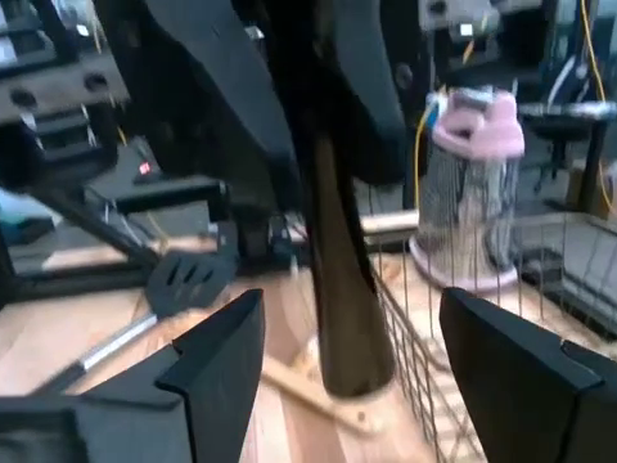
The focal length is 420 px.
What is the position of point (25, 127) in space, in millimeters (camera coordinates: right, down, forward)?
(-87, -32, 129)

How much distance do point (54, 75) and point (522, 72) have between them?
0.148 metres

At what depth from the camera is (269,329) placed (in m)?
0.512

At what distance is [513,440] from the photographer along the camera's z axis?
0.073 m

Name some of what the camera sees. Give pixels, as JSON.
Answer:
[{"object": "dark rod", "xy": [345, 296]}]

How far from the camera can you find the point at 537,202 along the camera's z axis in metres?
3.358

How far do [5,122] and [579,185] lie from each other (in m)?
3.762

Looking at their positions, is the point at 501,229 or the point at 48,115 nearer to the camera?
the point at 48,115

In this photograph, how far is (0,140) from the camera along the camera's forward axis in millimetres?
127

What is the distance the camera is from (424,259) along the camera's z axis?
59.5 centimetres

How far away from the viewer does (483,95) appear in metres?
0.488

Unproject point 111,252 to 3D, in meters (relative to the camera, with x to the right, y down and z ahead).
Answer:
(-0.331, 0.036, 0.706)

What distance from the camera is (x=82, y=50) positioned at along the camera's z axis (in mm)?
117

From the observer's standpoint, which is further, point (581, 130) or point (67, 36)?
point (581, 130)

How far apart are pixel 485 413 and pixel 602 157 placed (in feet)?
12.075

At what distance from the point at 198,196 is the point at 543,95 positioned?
3.584m

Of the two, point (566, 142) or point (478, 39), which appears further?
point (566, 142)

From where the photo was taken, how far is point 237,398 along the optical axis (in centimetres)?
8.0
